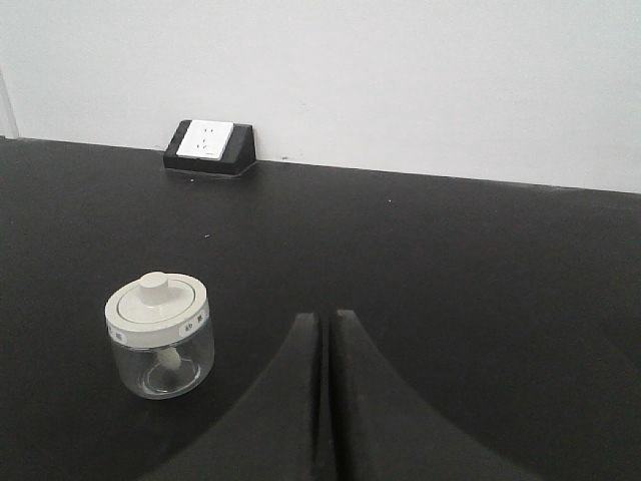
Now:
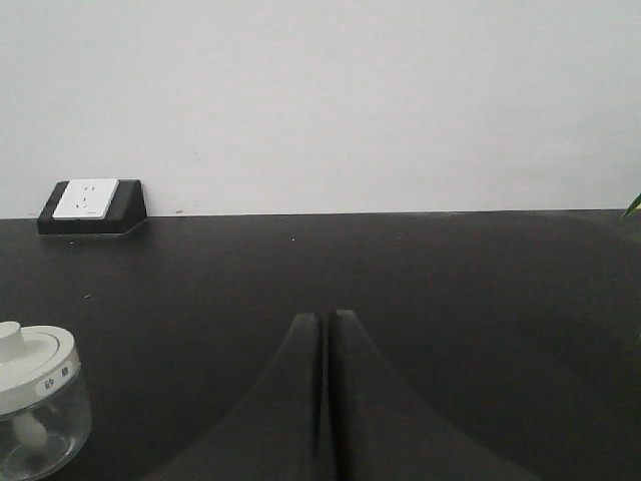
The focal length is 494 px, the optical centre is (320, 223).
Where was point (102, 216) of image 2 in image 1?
[218, 158]
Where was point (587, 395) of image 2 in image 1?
out of view
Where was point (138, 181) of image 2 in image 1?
[251, 127]
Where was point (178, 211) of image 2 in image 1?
[284, 158]
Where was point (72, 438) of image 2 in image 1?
[199, 365]
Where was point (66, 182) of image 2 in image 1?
[188, 122]
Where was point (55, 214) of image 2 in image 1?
[179, 152]
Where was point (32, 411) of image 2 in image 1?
[174, 346]
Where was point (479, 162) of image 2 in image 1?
[595, 138]
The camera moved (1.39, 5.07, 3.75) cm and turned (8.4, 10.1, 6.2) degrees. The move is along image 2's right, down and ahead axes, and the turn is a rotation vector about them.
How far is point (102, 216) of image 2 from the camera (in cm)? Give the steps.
In image 1: (218, 158)
Lens distortion: small
Corrected for the turn = (218, 158) rotated by (-8.4, -10.1, -6.2) degrees = (121, 246)
Disparity in y = 246 - 216 = 30 px
Pixels from centre = 246 - 223 = 23 px
Depth = (focal length * move down - pixels from centre * move ahead) / disparity = (494 * 5.07 - 23 * 3.75) / 30 = (2504.58 - 86.25) / 30 = 2418.33 / 30 = 80.6 cm
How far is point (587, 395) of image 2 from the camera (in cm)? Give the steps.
In image 1: out of view, so can't triangulate
Depth ~ 39.8 cm
